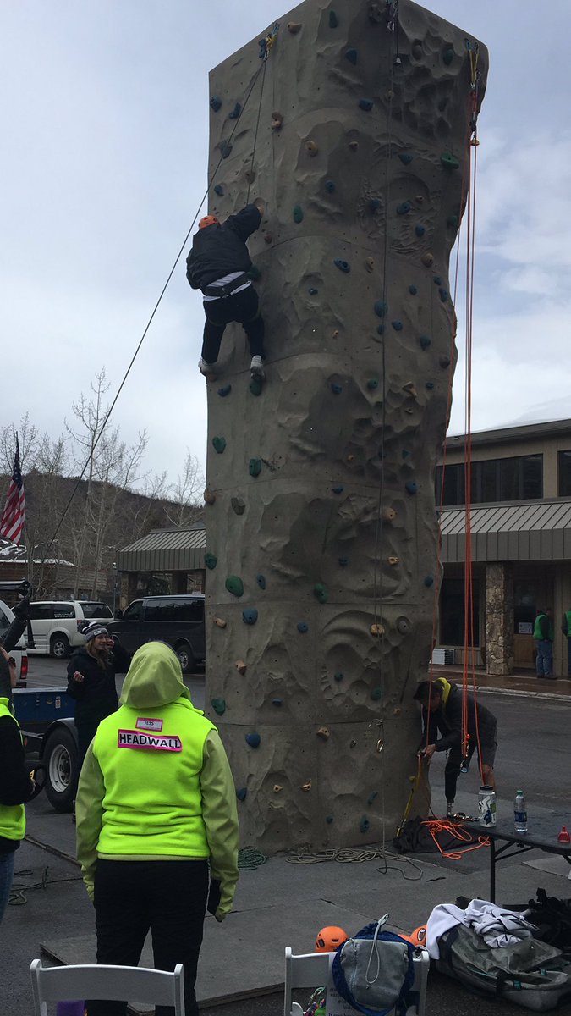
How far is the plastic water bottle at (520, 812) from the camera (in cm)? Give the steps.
Edges: (519, 790), (520, 833)
Real size ≈ 27.9 cm
Size in the image = √((520 - 519)² + (833 - 790)²) = 43 px
Focal length ≈ 960 px
Depth = focal length · real size / size in the image = 960 · 27.9 / 43 = 622.9 cm
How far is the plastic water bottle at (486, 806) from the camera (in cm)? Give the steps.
Edges: (487, 786), (486, 827)
Real size ≈ 27.3 cm
Size in the image = √((487 - 486)² + (827 - 786)²) = 41 px
Depth = focal length · real size / size in the image = 960 · 27.3 / 41 = 639.2 cm
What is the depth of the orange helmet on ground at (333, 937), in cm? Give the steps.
Edges: (315, 938), (348, 938)
Real size ≈ 15.8 cm
Size in the image = 348 - 315 = 33 px
Depth = focal length · real size / size in the image = 960 · 15.8 / 33 = 459.6 cm
